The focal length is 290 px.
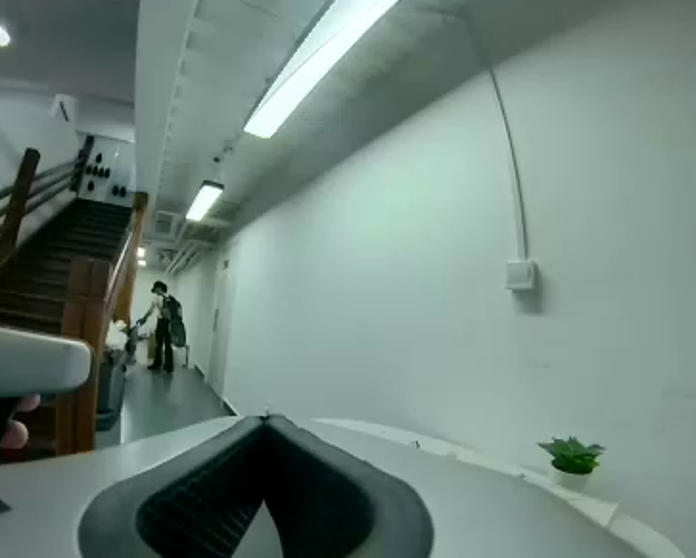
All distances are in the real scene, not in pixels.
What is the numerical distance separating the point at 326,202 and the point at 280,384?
4.244ft

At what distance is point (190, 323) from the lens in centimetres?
372.6

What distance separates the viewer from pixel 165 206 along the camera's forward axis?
318.9 centimetres

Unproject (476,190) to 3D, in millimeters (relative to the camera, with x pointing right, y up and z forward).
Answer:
(497, 329, 1097)

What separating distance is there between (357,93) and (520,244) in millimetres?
1405

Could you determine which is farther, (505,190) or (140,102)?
(140,102)

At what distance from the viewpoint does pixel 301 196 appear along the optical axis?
82.90 inches

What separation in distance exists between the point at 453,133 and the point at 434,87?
306mm

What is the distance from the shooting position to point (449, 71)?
121.2 centimetres

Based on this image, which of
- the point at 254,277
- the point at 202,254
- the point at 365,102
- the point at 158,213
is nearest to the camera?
the point at 365,102

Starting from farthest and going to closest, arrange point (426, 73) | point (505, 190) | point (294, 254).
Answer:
point (294, 254) > point (426, 73) > point (505, 190)

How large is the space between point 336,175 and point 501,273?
46.61 inches

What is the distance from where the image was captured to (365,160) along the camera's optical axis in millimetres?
1606

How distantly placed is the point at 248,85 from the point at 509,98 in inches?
60.64

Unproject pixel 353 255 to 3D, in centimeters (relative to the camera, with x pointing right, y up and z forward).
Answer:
(3.3, 12.3, 158.1)

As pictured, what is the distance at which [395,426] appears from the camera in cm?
119.0

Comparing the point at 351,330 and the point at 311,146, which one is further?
the point at 311,146

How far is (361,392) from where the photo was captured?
137.7cm

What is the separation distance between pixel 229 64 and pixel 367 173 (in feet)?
3.63

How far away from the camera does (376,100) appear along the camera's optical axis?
1.59 meters

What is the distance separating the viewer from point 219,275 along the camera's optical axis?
140.73 inches

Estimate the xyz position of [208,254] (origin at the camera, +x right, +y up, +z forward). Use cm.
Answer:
(-198.6, 37.1, 380.5)
